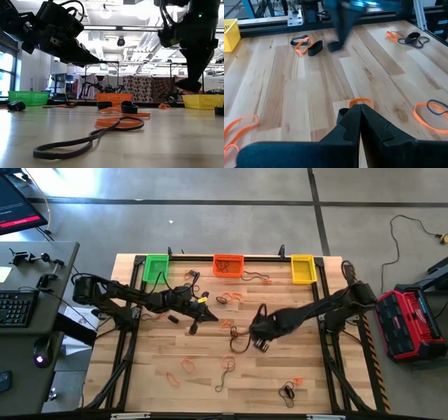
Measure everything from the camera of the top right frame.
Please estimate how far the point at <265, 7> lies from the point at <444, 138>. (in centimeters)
263.7 centimeters.

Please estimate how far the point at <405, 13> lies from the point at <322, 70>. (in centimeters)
43.2 centimeters.

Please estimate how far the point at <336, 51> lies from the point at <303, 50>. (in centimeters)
9.2 centimeters.

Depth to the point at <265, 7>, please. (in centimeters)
225.4 centimeters.

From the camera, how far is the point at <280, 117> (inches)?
10.3 inches.

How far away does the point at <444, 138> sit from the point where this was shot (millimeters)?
210 millimeters.

